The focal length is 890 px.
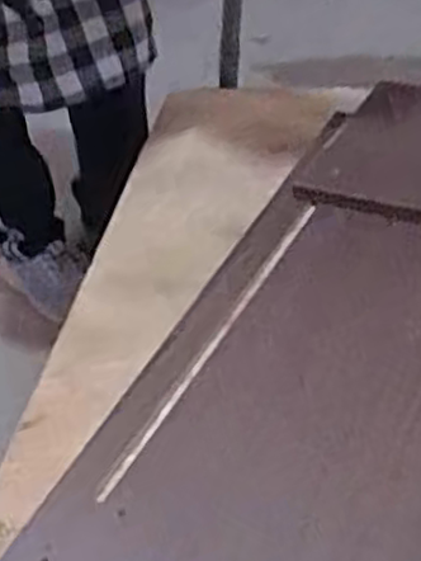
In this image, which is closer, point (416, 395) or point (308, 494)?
point (308, 494)

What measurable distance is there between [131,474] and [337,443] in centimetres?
15.8

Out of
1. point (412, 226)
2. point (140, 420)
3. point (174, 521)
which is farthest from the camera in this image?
point (412, 226)

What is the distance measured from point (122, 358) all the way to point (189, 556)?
34.9 cm

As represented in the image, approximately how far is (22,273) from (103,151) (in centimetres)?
24.1

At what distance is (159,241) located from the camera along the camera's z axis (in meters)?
1.080

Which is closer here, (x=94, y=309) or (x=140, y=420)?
(x=140, y=420)

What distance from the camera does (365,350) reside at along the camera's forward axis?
799 mm

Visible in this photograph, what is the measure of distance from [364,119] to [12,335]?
0.606 meters

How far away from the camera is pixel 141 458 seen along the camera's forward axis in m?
0.678

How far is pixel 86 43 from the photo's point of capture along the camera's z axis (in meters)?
1.224

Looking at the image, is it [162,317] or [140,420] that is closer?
[140,420]

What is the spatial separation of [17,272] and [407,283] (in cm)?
68.8

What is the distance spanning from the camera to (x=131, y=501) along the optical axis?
0.644 meters

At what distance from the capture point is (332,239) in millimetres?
943

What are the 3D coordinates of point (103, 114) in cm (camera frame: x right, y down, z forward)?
(-16.9, -26.1, 138.4)

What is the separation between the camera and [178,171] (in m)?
1.270

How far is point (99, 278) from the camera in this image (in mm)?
1022

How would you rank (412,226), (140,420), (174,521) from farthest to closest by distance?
(412,226), (140,420), (174,521)

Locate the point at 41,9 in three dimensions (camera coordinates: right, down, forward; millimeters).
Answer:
(-228, -364, 1165)

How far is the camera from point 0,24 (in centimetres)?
110.4

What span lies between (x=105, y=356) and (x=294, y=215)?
261mm

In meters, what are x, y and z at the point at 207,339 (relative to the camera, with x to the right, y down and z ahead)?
(-0.003, 0.053, 0.813)
